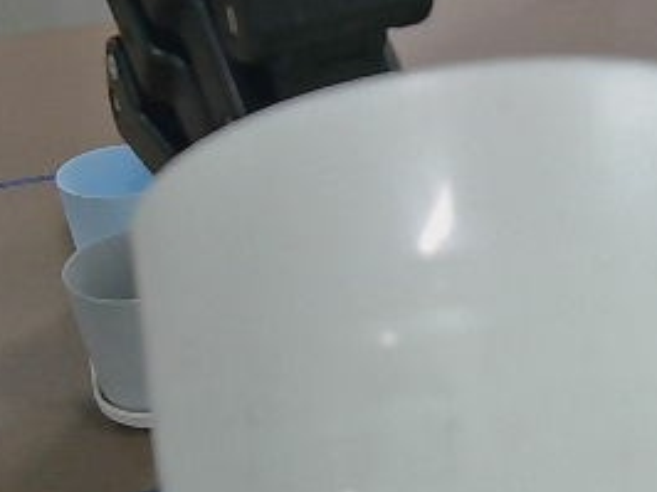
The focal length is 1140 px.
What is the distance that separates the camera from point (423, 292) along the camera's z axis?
12.5 centimetres

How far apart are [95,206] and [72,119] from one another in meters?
0.35

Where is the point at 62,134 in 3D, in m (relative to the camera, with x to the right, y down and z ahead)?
(-0.227, -0.095, 0.978)

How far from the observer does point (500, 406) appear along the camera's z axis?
123mm

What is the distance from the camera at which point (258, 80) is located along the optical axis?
184mm

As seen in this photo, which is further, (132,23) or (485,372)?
(132,23)

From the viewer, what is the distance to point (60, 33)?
122.6 cm

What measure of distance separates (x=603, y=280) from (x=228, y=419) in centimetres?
4.6

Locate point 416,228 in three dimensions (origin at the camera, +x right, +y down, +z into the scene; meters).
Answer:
(0.010, -0.002, 0.126)

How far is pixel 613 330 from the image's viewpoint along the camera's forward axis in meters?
0.12

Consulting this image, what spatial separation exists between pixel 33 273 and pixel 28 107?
31.4 centimetres

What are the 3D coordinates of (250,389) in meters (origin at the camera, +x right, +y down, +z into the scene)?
(-0.009, 0.017, 0.133)

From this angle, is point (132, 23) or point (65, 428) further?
point (65, 428)

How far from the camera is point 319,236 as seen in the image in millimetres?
129

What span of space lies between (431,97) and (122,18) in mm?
123

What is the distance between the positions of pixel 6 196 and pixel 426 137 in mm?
800

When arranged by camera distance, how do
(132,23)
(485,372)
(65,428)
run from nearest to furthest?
(485,372), (132,23), (65,428)

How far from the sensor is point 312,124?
13.0 cm

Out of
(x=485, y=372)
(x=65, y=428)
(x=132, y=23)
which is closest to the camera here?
(x=485, y=372)

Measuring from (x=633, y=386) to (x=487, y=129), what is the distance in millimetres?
32

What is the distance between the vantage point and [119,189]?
719 mm

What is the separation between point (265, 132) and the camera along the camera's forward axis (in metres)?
0.13
